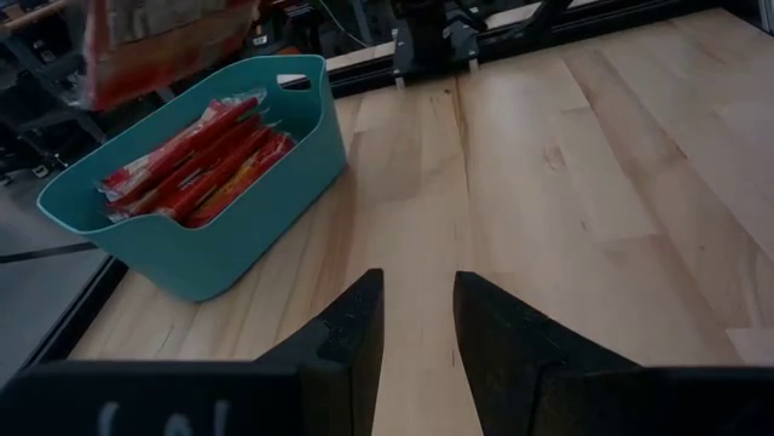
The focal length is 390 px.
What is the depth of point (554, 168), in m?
0.36
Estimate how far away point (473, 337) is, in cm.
8.8
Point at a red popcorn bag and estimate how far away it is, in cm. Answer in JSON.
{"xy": [272, 151], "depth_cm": 38.4}
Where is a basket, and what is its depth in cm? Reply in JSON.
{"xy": [191, 260], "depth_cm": 32.7}
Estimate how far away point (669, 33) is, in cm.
48.0
